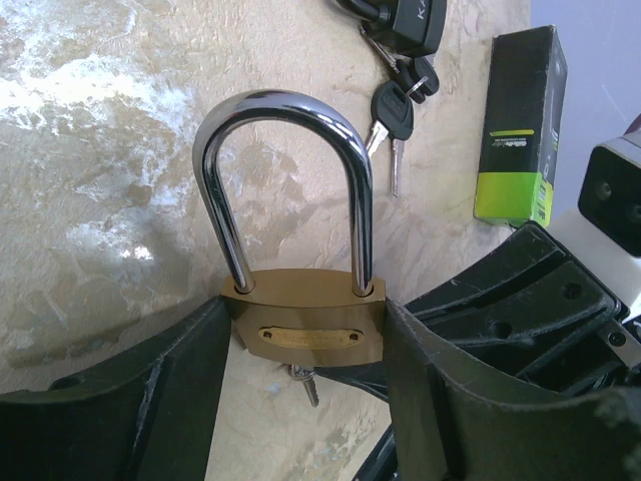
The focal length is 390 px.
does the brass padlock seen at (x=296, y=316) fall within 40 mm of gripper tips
Yes.
